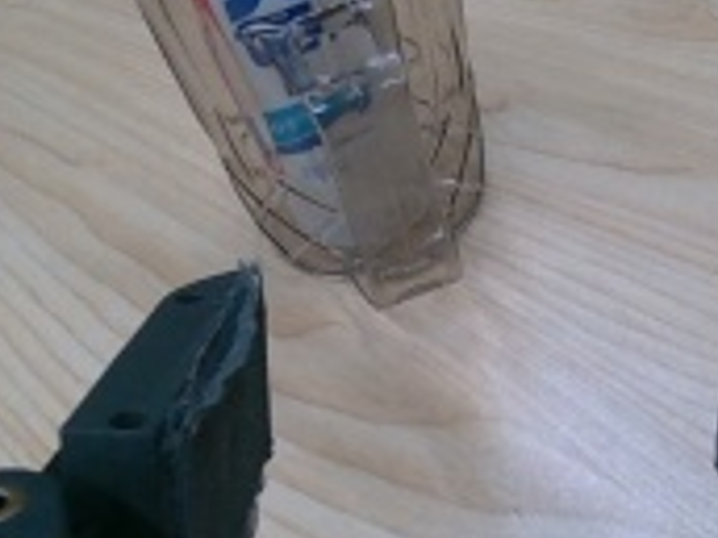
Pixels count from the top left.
Quick sanity check: the spot at pixel <611, 114> more than 0.1 metres out from the camera?
A) No
B) Yes
B) Yes
Where along the depth axis is the spot at pixel <557, 506>, counting from the camera?
A) 0.833 metres
B) 0.196 metres
C) 0.404 metres
B) 0.196 metres
Which is closer to the camera if you compare the spot at pixel <139, 127> and the spot at pixel <35, 465>?
A) the spot at pixel <139, 127>
B) the spot at pixel <35, 465>
B) the spot at pixel <35, 465>
What's the camera depth reading for the spot at pixel <565, 218>?
A) 0.115 metres
B) 0.252 metres
C) 0.555 metres
B) 0.252 metres
Which of the spot at pixel <131, 139> and the spot at pixel <461, 498> is at the greater distance from the camera?
A) the spot at pixel <461, 498>
B) the spot at pixel <131, 139>
B) the spot at pixel <131, 139>
Not the pixel distance, the real one: how far is the spot at pixel <557, 506> from the spot at pixel <461, 498>?
A) 0.044 metres
B) 0.022 metres
C) 0.089 metres
B) 0.022 metres
What's the as-the-crow-flies distance from the spot at pixel <139, 127> to the spot at pixel <565, 218>?
A) 0.046 metres
B) 0.165 metres
C) 0.087 metres
D) 0.024 metres
B) 0.165 metres
